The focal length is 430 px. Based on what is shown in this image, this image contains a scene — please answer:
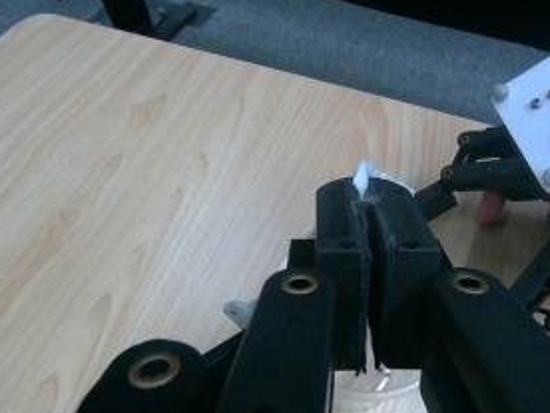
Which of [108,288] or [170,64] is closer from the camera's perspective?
[108,288]

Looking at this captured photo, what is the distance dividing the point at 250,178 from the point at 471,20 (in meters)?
0.87

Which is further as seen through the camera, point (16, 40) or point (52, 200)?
point (16, 40)

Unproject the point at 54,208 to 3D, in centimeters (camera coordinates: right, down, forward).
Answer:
(-14.9, 0.1, 31.1)

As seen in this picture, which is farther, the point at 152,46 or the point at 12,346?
the point at 152,46

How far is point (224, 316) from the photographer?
0.26 metres

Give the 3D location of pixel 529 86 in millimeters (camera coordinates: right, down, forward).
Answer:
(100, -47, 160)

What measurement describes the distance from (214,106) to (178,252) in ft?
0.42

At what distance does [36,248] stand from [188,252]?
0.327ft

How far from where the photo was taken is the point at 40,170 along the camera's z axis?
331 millimetres

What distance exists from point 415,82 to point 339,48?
24.3 centimetres

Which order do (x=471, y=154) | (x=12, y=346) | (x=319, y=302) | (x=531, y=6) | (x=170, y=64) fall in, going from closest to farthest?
(x=319, y=302)
(x=471, y=154)
(x=12, y=346)
(x=170, y=64)
(x=531, y=6)

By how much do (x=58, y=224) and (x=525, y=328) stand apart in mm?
303

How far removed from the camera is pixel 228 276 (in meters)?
0.27

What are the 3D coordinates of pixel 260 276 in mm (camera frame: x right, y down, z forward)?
(-8, 43, 268)

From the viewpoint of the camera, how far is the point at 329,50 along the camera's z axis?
1.21 m

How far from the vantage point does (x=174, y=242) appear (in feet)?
0.94

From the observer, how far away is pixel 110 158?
330 mm

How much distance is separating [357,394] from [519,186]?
0.14m

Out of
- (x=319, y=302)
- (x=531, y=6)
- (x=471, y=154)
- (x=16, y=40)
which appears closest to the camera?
(x=319, y=302)

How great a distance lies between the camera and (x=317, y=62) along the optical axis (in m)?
1.19

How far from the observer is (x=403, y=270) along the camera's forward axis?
78mm

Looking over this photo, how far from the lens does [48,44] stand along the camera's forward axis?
1.359 feet
